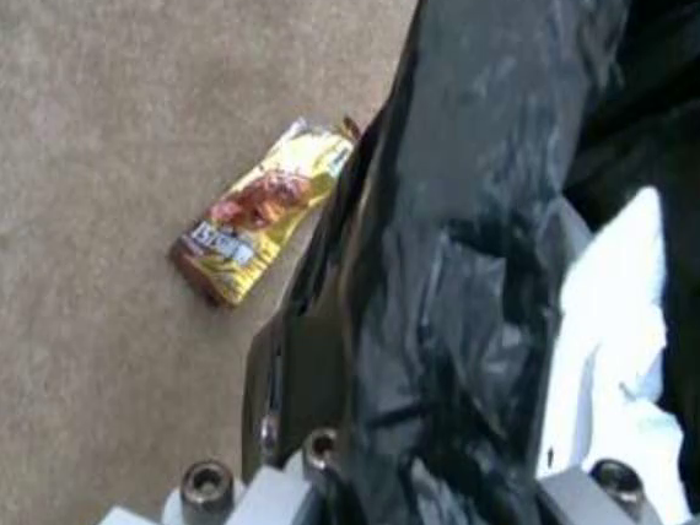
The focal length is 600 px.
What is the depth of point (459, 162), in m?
0.08
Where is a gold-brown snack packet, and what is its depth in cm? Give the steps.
Pixel: (263, 209)
Edges: (240, 179), (299, 227)
Apparent span = √((299 - 240)² + (227 - 179)²) = 76 px
Real span ≈ 6.8 cm
Depth = focal length × real span / apparent span = 600 × 6.8 / 76 = 53.7 cm
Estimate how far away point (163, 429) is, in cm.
49.1
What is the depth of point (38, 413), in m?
0.47
